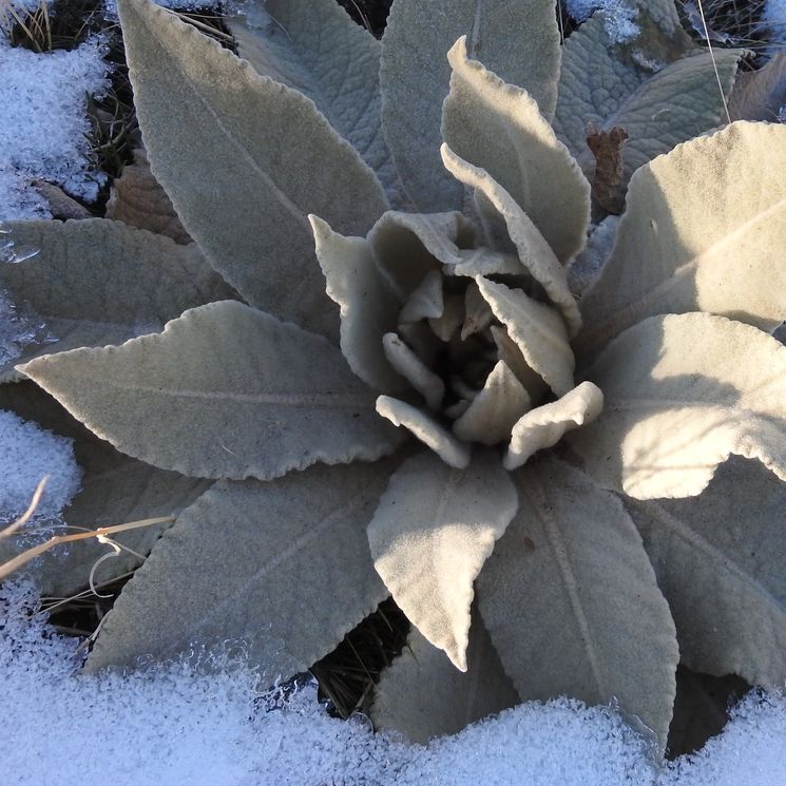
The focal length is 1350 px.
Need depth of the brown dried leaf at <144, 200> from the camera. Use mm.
506 mm.
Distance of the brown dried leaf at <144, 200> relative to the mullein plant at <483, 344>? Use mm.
145 mm.
